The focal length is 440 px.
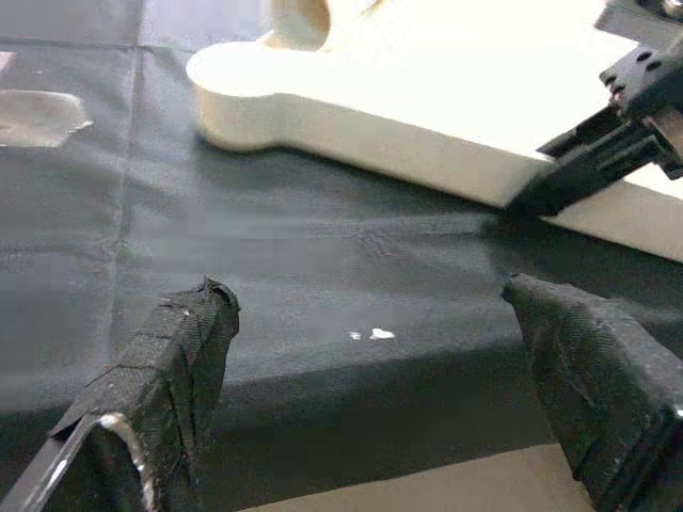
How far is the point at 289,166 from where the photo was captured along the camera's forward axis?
0.765ft

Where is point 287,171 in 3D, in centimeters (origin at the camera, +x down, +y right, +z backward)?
(-4.4, -3.0, -23.1)

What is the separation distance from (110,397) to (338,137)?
0.645 feet

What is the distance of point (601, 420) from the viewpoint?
2.75 inches

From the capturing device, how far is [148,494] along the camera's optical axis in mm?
65

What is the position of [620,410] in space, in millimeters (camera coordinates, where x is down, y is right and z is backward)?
(23, 41, -65)

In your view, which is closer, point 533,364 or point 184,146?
point 533,364

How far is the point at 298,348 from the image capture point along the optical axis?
16.2 centimetres

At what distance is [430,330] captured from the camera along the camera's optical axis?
17.7 centimetres

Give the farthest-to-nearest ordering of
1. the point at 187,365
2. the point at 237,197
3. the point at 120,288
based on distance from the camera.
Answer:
the point at 237,197 > the point at 120,288 > the point at 187,365

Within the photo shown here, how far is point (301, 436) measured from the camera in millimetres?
176

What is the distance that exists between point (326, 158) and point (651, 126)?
0.498 ft

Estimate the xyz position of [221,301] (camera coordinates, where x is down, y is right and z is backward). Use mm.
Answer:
(10, -26, -92)

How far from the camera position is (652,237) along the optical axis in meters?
0.229

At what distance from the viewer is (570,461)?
78mm

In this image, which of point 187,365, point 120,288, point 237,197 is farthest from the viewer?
point 237,197

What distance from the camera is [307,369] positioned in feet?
0.541

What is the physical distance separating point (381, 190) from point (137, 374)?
184mm

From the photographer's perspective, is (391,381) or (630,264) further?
(630,264)

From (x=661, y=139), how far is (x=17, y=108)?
0.303 meters

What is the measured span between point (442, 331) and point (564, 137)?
0.123 meters

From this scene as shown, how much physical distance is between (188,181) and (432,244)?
12.1cm

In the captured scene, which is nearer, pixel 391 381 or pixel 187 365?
pixel 187 365
